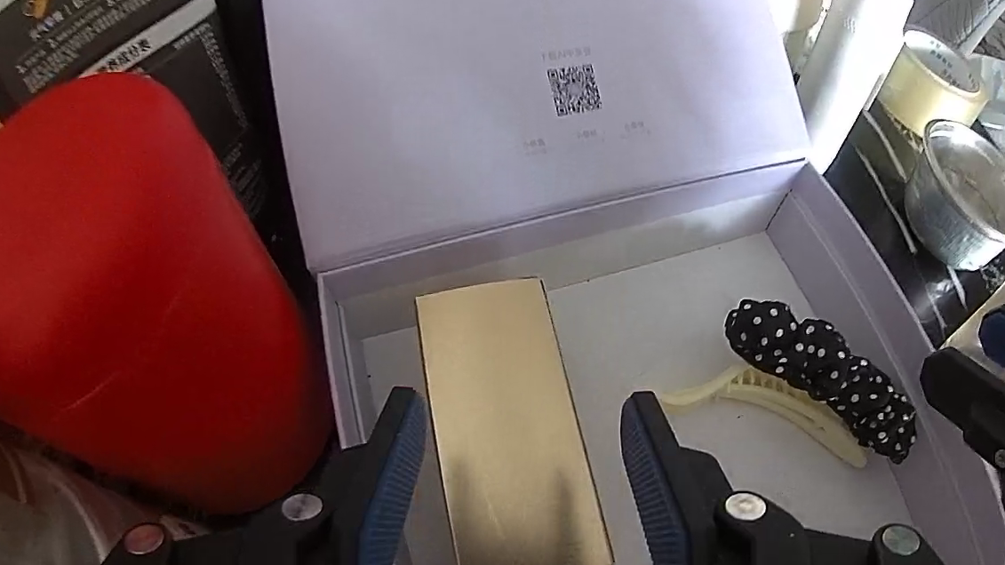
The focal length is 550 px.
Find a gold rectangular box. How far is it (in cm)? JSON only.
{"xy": [512, 433], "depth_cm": 15.7}
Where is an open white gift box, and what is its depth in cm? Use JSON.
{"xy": [858, 265], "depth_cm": 20.8}
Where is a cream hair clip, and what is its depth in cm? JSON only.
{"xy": [773, 399], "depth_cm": 20.7}
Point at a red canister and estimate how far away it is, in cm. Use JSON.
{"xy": [112, 300], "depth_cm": 9.1}
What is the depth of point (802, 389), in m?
0.19
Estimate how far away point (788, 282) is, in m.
0.25
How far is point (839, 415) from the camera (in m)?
0.19
